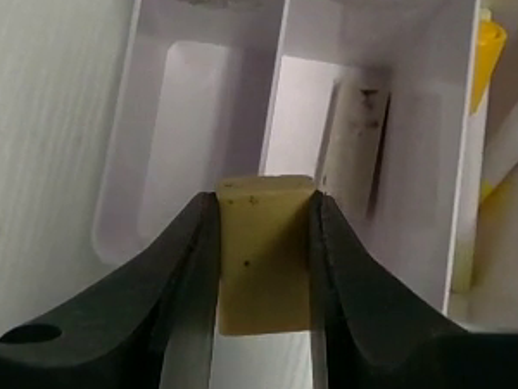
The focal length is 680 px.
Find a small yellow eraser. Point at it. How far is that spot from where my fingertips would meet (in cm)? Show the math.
Where the fingertips would meet: pixel (267, 212), depth ≈ 14.9 cm
Small yellow eraser: pixel (263, 211), depth ≈ 13.9 cm
Ahead = object depth − fingertip depth = 13.9 − 14.9 = -1.0 cm
Right of the fingertips ≈ 0.0 cm
Down from the fingertips ≈ -0.1 cm
Distance = √(ahead² + right² + down²) = √((-1.0)² + 0.0² + (-0.1)²) = 1.0 cm
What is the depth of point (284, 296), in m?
0.143
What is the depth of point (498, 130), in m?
0.234
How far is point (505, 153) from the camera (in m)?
0.236
